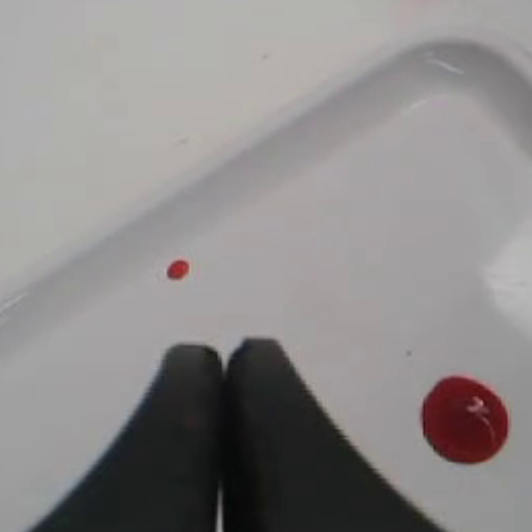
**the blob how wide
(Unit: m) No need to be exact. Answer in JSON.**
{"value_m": 0.02}

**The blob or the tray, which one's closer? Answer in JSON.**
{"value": "blob"}

